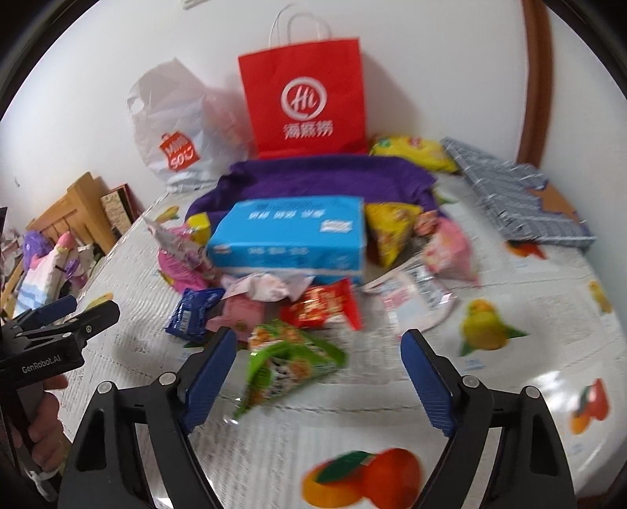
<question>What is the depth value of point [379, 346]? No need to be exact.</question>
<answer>19 cm</answer>
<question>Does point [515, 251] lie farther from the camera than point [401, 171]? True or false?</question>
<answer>False</answer>
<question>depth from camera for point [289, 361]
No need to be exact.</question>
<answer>14 cm</answer>
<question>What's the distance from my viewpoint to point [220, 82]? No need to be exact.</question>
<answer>41 cm</answer>
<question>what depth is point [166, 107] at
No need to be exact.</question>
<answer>32 cm</answer>
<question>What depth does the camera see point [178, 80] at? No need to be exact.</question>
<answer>30 cm</answer>
